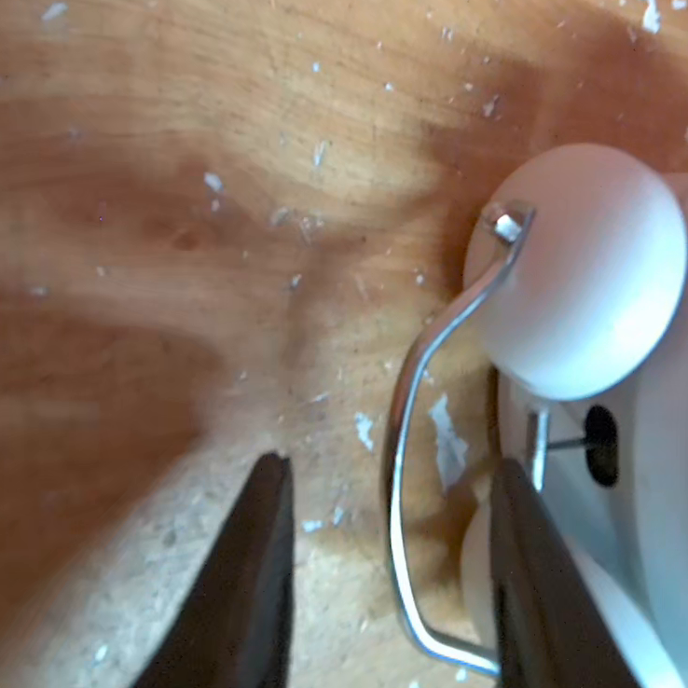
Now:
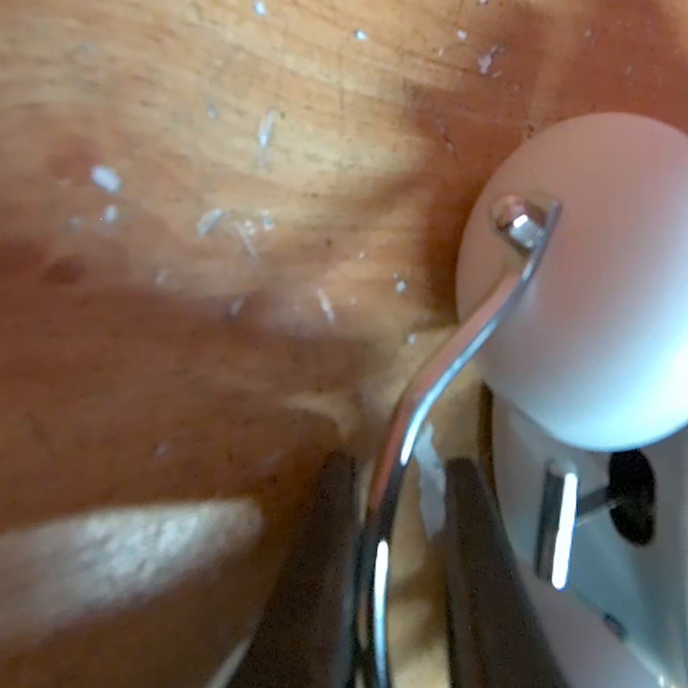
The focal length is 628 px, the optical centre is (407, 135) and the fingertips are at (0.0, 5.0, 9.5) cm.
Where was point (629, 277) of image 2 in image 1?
[577, 259]
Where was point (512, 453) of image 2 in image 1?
[510, 415]
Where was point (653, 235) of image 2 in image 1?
[594, 229]
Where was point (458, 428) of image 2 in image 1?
[471, 399]
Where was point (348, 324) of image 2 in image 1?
[378, 304]
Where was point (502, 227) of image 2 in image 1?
[489, 226]
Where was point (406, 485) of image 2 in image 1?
[422, 441]
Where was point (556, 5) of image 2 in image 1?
[550, 62]
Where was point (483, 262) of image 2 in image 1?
[481, 258]
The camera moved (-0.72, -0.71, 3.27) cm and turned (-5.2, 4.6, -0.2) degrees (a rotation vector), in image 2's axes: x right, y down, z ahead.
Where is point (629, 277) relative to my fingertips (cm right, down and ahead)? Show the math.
Same point in image 1: (577, 259)
Lens distortion: small
With the camera's turn undone = (577, 259) rotated by (5.2, -4.6, 0.2) degrees = (522, 199)
Parallax in x = 522 - 629 = -107 px
Pixels from centre = 522 - 407 = 115 px
Depth = (focal length · move right - pixels from centre · move ahead) / parallax = (628 · (-0.72) - 115 · 3.27) / (-107) = (-452.16 - 376.05) / (-107) = -828.21 / (-107) = 7.7 cm
Right of the camera ≈ 2.7 cm
Down from the camera ≈ 1.6 cm
From the fingertips = (right, down, depth) - fingertips = (2.7, 1.6, 7.7) - (0.0, 5.0, 9.5) = (2.7, -3.4, -1.8) cm
Between the fingers? no
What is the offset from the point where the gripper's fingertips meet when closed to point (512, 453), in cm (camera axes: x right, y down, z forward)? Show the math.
Same point in image 1: (510, 415)
Lens distortion: small
With the camera's turn undone = (510, 415) rotated by (5.2, -4.6, 0.2) degrees = (455, 347)
Parallax in y = 347 - 453 = -106 px
Pixels from centre = 347 - 135 = 212 px
Depth = (focal length · move down - pixels from centre · move ahead) / parallax = (628 · (-0.71) - 212 · 3.27) / (-106) = (-445.88 - 693.24) / (-106) = -1139.12 / (-106) = 10.7 cm
Right of the camera ≈ 1.8 cm
Down from the camera ≈ 5.1 cm
From the fingertips = (right, down, depth) - fingertips = (1.8, 5.1, 10.7) - (0.0, 5.0, 9.5) = (1.8, 0.1, 1.2) cm
Between the fingers? maybe
